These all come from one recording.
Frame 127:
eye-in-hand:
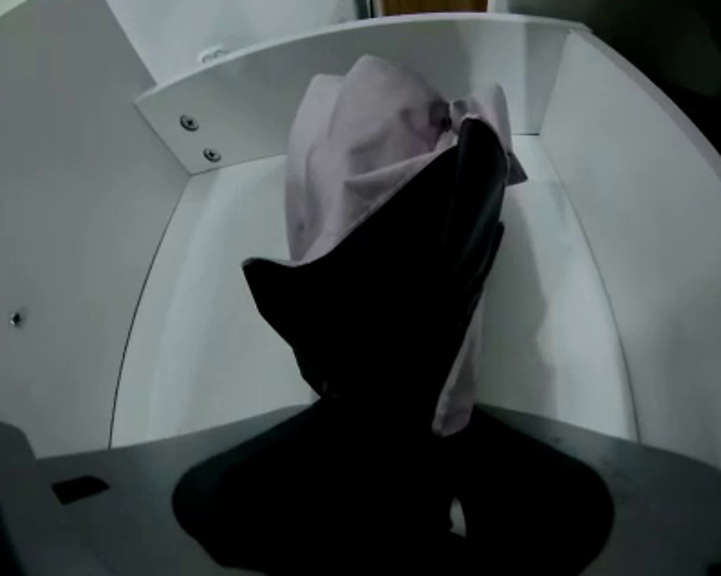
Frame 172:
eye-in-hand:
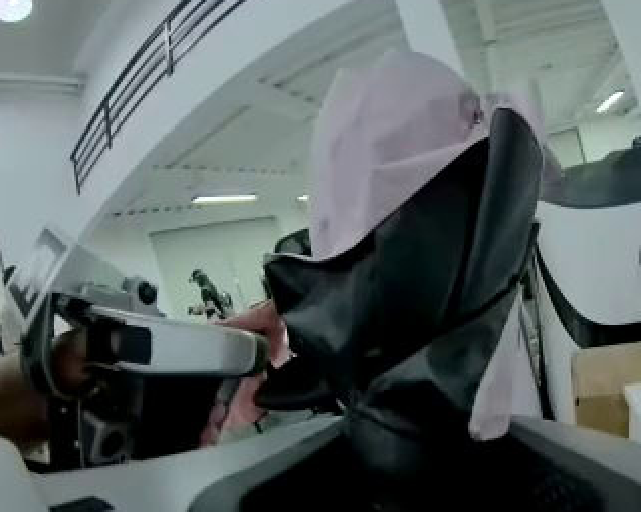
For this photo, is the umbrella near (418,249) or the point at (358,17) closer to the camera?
The umbrella near (418,249) is closer.

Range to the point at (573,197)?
Approximately 21.6 inches.

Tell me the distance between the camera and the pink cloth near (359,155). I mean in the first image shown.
Estimated at 3.6 inches.

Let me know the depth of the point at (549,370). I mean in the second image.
The depth is 29.7 inches.

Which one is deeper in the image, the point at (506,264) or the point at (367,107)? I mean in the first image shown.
The point at (506,264), by depth.

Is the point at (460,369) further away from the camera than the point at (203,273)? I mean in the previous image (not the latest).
No.

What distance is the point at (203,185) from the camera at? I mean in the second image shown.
Roughly 184.5 inches from the viewpoint.

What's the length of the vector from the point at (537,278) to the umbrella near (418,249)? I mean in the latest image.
Estimated: 37.6 inches.

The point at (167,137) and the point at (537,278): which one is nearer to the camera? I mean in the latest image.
The point at (537,278) sits closer.

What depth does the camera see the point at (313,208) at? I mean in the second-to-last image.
3.9 inches.

